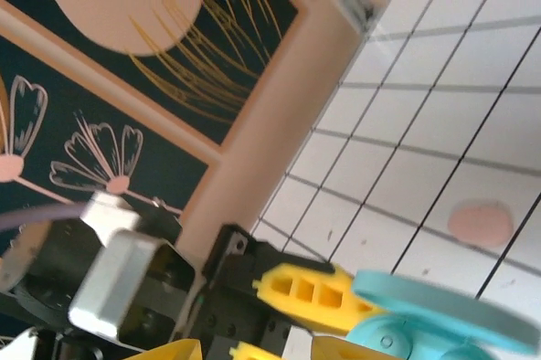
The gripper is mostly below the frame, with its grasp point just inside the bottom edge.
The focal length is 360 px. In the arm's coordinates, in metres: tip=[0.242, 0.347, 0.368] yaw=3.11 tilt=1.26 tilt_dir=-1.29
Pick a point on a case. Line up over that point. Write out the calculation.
Case: pixel (431, 338)
Spot straight below the gripper: below the image
Error right in the image: about 0.019 m
Error up in the image: about 0.019 m
Image right, in the arm's axes = (cos(yaw), sin(yaw)) = (cos(3.11), sin(3.11)) = (-1.000, 0.032)
Image up, in the arm's axes = (-sin(yaw), cos(yaw)) = (-0.032, -1.000)
Move = error right * image right + error up * image up = 0.019 * (-1.000, 0.032) + 0.019 * (-0.032, -1.000) = (-0.020, -0.018) m
New position = tip + move = (0.242, 0.347) + (-0.020, -0.018) = (0.222, 0.329) m
Distance to move = sqrt((-0.020)^2 + (-0.018)^2) = 0.027 m
Lined up to begin with (within 0.02 m)? 0.027 >= 0.02, so no
